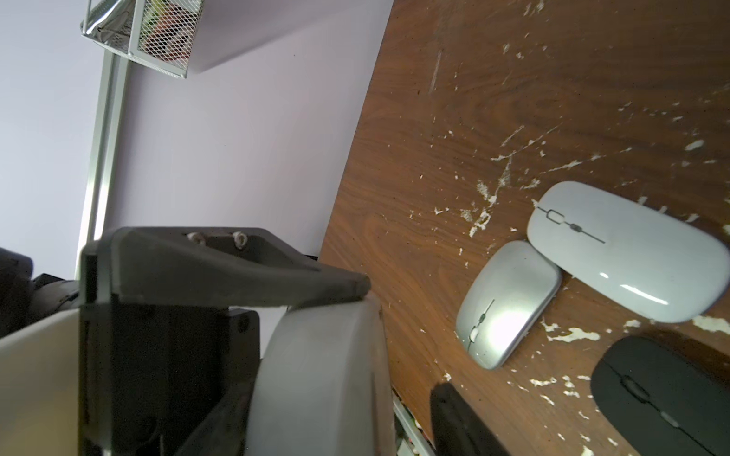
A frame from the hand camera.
the spot at 416,339 camera distance - 37 centimeters
the spot at 231,182 depth estimate - 55 centimeters
measured depth of the spot at 188,169 - 51 centimeters
depth reading for the spot at 453,108 - 38 centimeters
straight-line distance the spot at 231,182 to the spot at 327,165 - 19 centimeters
